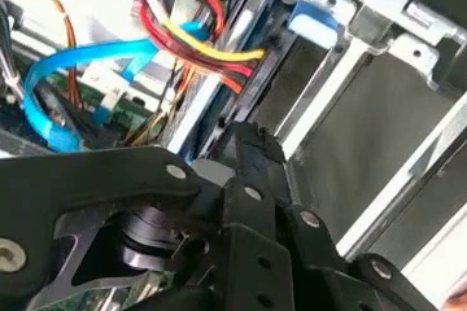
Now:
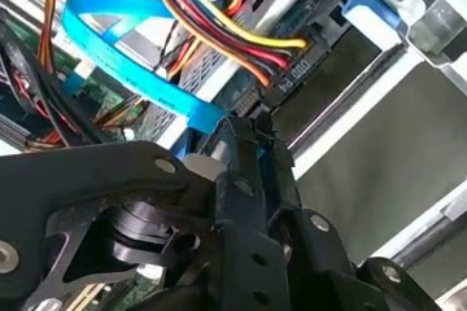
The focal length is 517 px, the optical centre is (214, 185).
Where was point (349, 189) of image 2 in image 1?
[352, 169]
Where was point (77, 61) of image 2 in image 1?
[103, 95]
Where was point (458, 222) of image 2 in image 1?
[424, 179]
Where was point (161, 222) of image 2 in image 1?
moved
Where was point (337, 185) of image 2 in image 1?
[341, 163]
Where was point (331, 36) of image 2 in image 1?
[285, 44]
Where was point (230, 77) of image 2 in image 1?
[213, 89]
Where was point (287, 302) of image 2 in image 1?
on the gripper
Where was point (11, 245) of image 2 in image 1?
on the gripper
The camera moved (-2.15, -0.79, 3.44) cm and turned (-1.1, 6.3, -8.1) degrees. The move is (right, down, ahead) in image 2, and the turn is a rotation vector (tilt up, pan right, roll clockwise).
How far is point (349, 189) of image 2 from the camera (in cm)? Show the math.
Same point in image 1: (352, 169)
Lens distortion: small
Without the rotation = (352, 169) rotated by (1.1, -6.3, 8.1) degrees = (294, 175)
Shift in x = 294 - 349 = -55 px
Pixels from centre = 294 - 214 = 80 px
Depth = (focal length * move right - pixels from centre * move ahead) / shift = (517 * (-2.15) - 80 * 3.44) / (-55) = (-1111.55 - 275.2) / (-55) = -1386.75 / (-55) = 25.2 cm
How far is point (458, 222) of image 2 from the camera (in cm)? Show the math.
Same point in image 1: (424, 179)
Lens distortion: small
Without the rotation = (424, 179) rotated by (1.1, -6.3, 8.1) degrees = (360, 194)
Shift in x = 360 - 458 = -98 px
Pixels from centre = 360 - 214 = 146 px
Depth = (focal length * move right - pixels from centre * move ahead) / shift = (517 * (-2.15) - 146 * 3.44) / (-98) = (-1111.55 - 502.24) / (-98) = -1613.79 / (-98) = 16.5 cm
